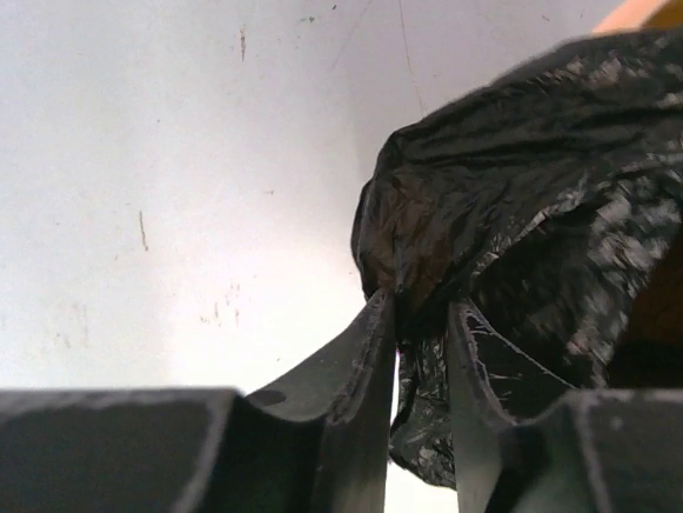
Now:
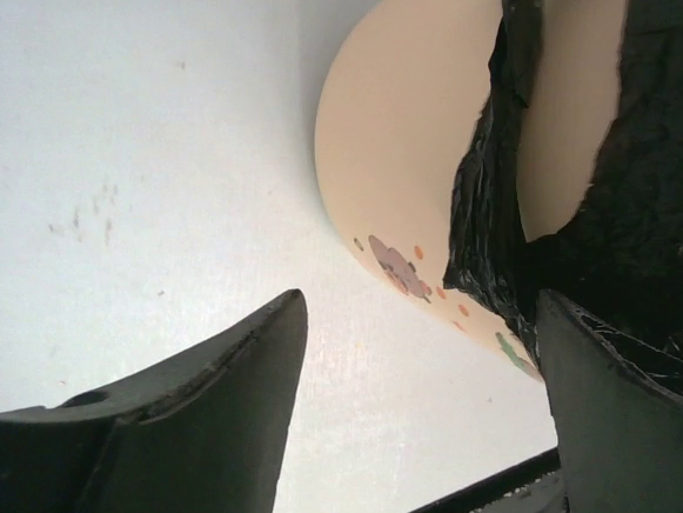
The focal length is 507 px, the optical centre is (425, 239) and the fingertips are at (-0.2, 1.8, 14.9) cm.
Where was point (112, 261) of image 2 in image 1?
[243, 336]
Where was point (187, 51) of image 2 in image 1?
[274, 179]
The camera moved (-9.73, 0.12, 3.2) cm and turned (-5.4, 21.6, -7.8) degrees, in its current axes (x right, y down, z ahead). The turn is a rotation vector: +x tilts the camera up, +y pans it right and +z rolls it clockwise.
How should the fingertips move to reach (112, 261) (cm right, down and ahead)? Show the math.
In image 1: (243, 336)
Lens distortion: small
Corrected for the turn = (243, 336) rotated by (5.4, -21.6, 7.8) degrees = (-28, 258)
Disparity in x = -28 - 112 = -140 px
Pixels from centre = -28 - 425 = -453 px
Depth = (focal length * move right - pixels from centre * move ahead) / disparity = (507 * (-9.73) - (-453) * 3.2) / (-140) = (-4933.11 - (-1449.6)) / (-140) = -3483.51 / (-140) = 24.9 cm
Right of the camera ~ -15.6 cm
Down from the camera ~ 1.1 cm
From the fingertips = (right, down, depth) - fingertips = (-15.6, 1.1, 24.9) - (-0.2, 1.8, 14.9) = (-15.4, -0.7, 10.0) cm
Between the fingers? no
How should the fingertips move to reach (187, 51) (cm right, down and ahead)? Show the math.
In image 1: (274, 179)
Lens distortion: small
Corrected for the turn = (274, 179) rotated by (5.4, -21.6, 7.8) degrees = (37, 71)
Disparity in x = 37 - 187 = -150 px
Pixels from centre = 37 - 425 = -388 px
Depth = (focal length * move right - pixels from centre * move ahead) / disparity = (507 * (-9.73) - (-388) * 3.2) / (-150) = (-4933.11 - (-1241.6)) / (-150) = -3691.51 / (-150) = 24.6 cm
Right of the camera ~ -11.7 cm
Down from the camera ~ -9.2 cm
From the fingertips = (right, down, depth) - fingertips = (-11.7, -9.2, 24.6) - (-0.2, 1.8, 14.9) = (-11.5, -11.0, 9.7) cm
Between the fingers? no
